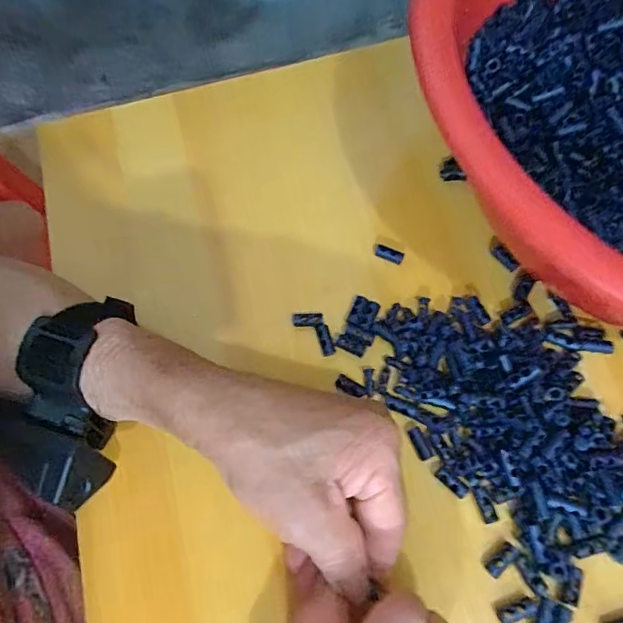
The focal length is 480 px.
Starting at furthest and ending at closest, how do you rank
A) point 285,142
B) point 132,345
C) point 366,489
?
point 285,142 → point 132,345 → point 366,489

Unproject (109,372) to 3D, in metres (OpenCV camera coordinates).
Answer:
(-0.096, 0.029, 0.225)

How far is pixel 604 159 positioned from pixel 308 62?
8.63 inches

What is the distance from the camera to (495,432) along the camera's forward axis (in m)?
0.257

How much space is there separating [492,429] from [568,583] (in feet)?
0.261

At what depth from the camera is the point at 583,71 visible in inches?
11.62

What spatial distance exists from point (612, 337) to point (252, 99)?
30.4 centimetres

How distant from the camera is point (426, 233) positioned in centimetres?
52.4

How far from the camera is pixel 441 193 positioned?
1.620 feet

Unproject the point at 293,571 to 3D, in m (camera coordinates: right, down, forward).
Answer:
(-0.009, 0.130, 0.236)

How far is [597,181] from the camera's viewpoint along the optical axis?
292 mm

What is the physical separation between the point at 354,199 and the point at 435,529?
13.21 inches

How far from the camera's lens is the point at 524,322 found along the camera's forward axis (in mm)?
284

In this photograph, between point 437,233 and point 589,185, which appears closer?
point 589,185

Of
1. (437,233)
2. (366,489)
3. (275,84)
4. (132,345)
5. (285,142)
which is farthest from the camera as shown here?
(437,233)

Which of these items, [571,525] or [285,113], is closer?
[571,525]

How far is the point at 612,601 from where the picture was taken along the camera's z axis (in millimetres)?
236

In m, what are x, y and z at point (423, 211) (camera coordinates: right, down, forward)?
(0.119, -0.106, 0.508)

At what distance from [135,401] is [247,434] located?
0.213 feet

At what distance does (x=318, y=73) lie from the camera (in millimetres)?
381

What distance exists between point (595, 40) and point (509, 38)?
0.052 metres

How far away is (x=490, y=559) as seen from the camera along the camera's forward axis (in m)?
0.242

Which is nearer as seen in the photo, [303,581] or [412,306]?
[303,581]
